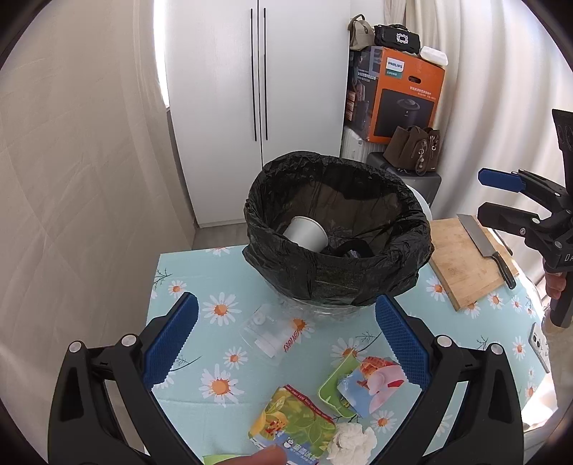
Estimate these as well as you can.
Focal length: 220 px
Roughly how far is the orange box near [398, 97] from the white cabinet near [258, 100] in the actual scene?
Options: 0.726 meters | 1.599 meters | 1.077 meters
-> 0.726 meters
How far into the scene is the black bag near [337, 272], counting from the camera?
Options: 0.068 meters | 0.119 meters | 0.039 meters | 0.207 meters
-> 0.207 meters
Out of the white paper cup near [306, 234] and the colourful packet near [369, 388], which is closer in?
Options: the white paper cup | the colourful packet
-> the colourful packet
